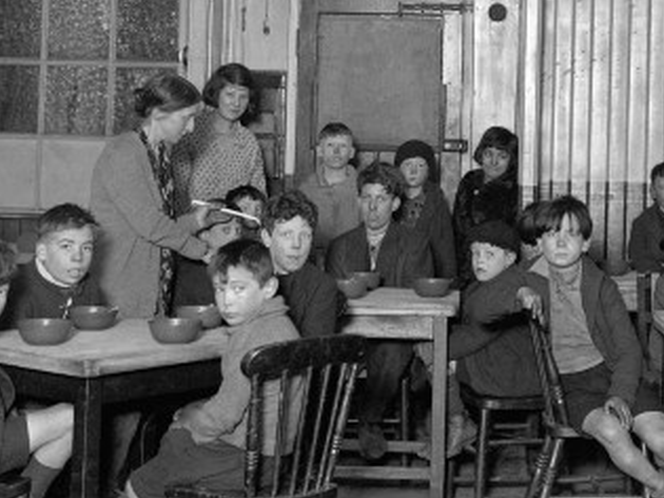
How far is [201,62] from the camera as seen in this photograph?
304 inches

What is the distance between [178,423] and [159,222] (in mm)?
1166

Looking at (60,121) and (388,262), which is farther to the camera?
(60,121)

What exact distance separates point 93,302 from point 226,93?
218 centimetres

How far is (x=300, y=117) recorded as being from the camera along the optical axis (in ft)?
26.2

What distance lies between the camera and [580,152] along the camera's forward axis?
7637mm

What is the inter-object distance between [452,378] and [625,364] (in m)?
1.02

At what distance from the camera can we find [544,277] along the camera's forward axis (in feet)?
17.1

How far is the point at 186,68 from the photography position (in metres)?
7.90

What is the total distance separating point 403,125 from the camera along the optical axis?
795 cm

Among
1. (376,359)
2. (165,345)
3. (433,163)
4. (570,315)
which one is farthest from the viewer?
(433,163)

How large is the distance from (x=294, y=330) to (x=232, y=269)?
266 millimetres

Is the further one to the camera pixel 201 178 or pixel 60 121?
pixel 60 121

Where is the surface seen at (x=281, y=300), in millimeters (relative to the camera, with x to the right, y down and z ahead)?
(-151, 154, 4206)

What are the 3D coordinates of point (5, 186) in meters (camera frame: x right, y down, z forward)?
(-1.92, -0.37, 8.32)

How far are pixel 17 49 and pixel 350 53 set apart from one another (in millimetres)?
1983

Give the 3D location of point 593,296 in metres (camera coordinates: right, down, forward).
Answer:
(0.98, 0.18, 5.14)

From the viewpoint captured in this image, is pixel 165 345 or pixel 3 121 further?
pixel 3 121

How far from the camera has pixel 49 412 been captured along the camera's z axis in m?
4.19

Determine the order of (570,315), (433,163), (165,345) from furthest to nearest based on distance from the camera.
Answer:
(433,163)
(570,315)
(165,345)

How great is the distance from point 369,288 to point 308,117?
247cm

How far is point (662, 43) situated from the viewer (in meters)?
7.54

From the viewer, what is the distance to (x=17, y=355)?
13.3 feet
